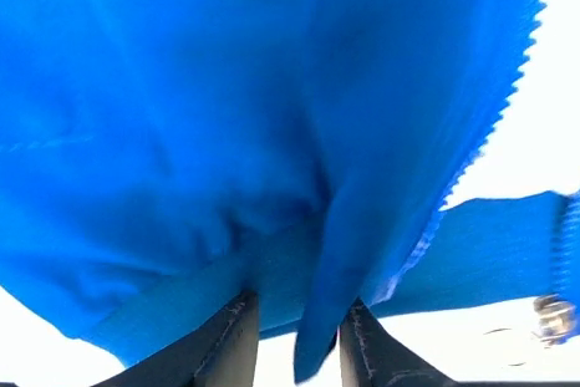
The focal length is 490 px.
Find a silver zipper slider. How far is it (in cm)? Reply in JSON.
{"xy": [556, 314], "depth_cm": 16.6}
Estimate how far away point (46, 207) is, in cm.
11.3
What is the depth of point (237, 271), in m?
0.139
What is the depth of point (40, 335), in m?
0.175
